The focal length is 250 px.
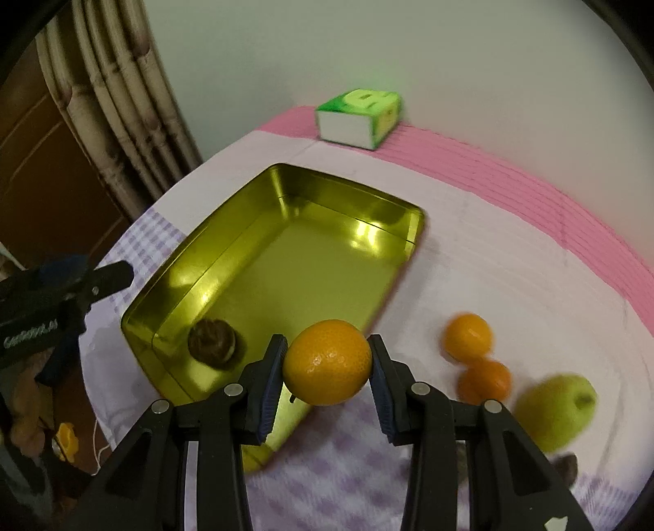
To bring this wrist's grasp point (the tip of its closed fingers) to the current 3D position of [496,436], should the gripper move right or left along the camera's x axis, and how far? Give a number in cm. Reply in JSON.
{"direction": "right", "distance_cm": 4.8}

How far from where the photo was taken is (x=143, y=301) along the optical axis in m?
0.17

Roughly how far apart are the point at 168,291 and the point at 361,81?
44.6 centimetres

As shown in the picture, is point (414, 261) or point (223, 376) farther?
point (414, 261)

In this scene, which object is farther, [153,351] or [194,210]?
[194,210]

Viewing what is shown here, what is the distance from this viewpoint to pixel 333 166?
31.3cm

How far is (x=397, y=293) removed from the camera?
0.20 m

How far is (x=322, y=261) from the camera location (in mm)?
229

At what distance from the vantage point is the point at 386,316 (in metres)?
0.20

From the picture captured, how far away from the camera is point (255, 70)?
1.425 feet

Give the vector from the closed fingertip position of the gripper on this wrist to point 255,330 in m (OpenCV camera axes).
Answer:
(-0.059, 0.008, 0.072)

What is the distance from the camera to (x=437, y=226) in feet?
0.79

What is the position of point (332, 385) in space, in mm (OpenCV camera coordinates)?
(3, 40, 87)

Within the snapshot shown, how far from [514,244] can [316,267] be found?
215 millimetres

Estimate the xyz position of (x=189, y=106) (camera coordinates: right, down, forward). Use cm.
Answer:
(-51.0, -64.1, 68.1)

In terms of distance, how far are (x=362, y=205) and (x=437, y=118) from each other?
267mm

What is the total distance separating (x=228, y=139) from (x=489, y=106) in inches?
30.88

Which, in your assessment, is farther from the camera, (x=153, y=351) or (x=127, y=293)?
(x=127, y=293)

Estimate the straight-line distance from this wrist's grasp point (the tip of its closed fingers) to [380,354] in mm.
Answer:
39

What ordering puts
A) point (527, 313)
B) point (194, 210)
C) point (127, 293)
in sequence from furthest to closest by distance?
1. point (194, 210)
2. point (127, 293)
3. point (527, 313)

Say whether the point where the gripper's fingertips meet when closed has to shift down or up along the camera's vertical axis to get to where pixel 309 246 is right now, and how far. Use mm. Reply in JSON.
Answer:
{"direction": "up", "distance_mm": 66}

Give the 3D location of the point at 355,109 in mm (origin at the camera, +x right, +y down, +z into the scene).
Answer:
(43, -231, 290)

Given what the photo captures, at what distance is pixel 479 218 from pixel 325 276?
0.18 m

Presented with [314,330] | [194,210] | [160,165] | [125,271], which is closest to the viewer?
[314,330]

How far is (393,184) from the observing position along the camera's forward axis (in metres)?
0.28

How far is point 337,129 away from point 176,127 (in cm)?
84.9

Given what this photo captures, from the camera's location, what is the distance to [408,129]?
36.1cm
